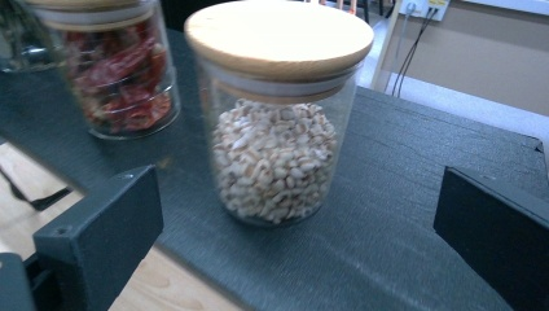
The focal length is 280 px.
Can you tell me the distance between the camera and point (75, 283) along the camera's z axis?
5.7 cm

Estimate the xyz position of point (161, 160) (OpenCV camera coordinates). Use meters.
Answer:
(-0.062, 0.002, 0.156)

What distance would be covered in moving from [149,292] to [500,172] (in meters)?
0.328

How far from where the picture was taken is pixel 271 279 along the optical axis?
4.23 inches

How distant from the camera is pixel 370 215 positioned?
0.131 metres

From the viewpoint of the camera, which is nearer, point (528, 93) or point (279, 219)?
point (279, 219)

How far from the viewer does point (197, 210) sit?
0.131 metres

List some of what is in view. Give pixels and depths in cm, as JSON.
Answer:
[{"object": "grain jar", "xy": [275, 130], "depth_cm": 10.1}]

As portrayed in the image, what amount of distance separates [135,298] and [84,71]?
249mm

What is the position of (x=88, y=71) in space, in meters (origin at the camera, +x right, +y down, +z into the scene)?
(-0.100, -0.045, 0.150)

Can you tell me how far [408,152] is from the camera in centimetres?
16.5

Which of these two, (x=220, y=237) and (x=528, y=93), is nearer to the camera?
(x=220, y=237)

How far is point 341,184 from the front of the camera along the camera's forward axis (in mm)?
145

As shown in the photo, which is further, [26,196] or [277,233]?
[26,196]

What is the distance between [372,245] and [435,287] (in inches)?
1.05

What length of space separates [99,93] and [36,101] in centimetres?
7.8

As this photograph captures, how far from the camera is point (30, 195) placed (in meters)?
0.384

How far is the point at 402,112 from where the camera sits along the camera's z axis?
19.5 cm
